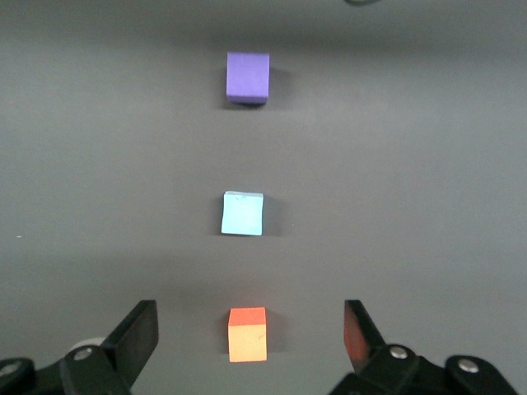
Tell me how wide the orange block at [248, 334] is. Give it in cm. Roughly 6.4 centimetres
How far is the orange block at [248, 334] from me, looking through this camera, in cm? Roughly 51.6 centimetres
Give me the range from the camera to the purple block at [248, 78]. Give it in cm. Roughly 47.0 centimetres
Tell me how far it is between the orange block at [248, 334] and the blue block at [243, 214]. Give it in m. Roughly 0.197 metres
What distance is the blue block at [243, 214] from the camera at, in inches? Roughly 20.0 inches
